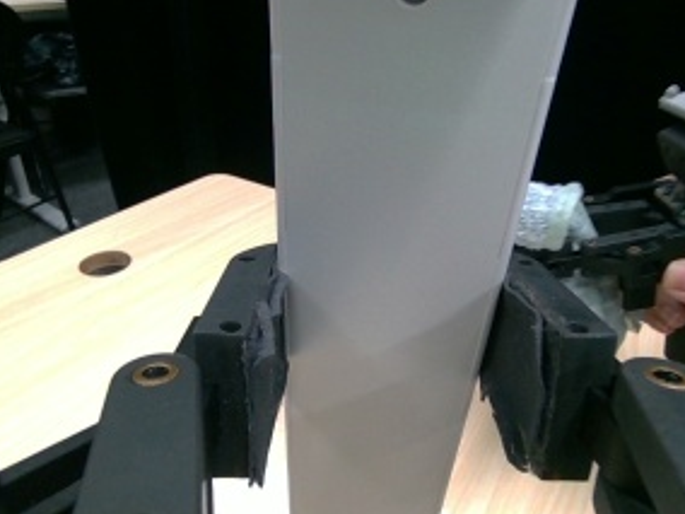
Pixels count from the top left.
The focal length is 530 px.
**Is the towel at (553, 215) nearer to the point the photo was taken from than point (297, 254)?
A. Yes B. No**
B.

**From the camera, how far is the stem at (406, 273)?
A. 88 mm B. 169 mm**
A.

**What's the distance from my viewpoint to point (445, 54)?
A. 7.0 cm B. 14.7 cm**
A.

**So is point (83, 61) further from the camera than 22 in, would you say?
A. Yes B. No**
A.

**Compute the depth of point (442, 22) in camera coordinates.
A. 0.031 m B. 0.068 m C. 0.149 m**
B.

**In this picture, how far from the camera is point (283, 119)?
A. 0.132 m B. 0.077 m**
B.

